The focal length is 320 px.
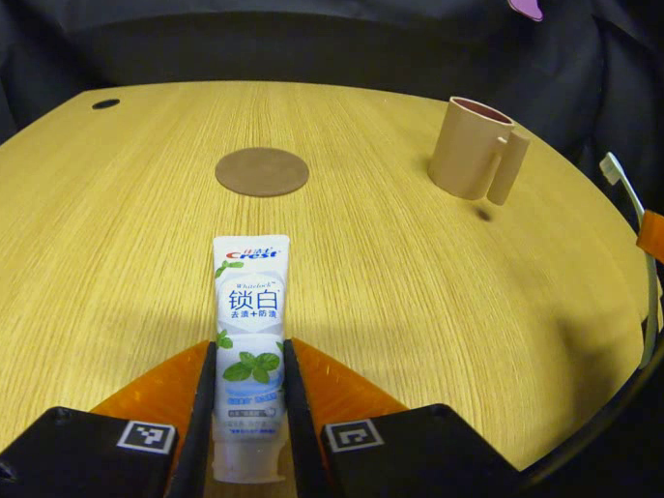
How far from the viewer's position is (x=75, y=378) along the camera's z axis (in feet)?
0.374

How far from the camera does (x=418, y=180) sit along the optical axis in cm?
33.6

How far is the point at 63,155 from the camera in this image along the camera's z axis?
257 millimetres

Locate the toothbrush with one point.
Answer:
(626, 187)

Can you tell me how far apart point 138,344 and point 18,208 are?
0.222 m

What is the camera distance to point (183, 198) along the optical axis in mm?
240

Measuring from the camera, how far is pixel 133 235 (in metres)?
0.198

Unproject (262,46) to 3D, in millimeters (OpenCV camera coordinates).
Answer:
(-108, -439, 465)

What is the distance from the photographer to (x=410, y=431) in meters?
0.073

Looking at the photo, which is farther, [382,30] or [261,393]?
[382,30]

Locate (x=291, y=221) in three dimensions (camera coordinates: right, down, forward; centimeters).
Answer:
(-3.2, -2.5, 24.6)

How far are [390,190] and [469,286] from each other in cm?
13.5

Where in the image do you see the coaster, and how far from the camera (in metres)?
[261, 171], 0.289 metres

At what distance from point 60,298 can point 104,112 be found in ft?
1.361

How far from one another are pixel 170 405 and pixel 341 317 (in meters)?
0.122

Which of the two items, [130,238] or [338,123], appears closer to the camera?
[130,238]

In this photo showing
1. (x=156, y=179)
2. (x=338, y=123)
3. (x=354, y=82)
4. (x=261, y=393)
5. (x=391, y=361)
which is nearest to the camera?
(x=261, y=393)

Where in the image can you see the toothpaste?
(250, 331)

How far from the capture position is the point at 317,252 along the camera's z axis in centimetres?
22.6

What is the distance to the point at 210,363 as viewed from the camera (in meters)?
0.120
